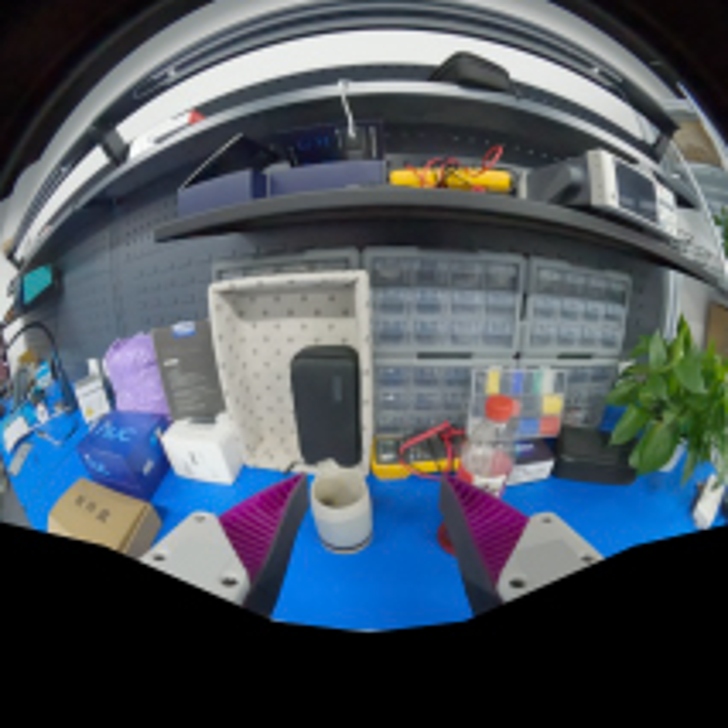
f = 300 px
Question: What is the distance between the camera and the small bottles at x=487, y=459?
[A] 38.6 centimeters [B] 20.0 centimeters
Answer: [A]

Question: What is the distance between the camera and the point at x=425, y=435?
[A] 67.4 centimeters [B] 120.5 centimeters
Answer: [A]

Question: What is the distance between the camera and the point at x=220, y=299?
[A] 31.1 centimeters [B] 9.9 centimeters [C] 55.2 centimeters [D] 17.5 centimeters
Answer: [C]

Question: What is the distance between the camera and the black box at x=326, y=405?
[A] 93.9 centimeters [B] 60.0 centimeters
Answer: [B]

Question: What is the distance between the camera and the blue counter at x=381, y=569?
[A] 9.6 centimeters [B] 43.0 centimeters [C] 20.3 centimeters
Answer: [B]

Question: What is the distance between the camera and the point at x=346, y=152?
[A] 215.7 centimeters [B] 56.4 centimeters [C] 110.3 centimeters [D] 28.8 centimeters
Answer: [B]

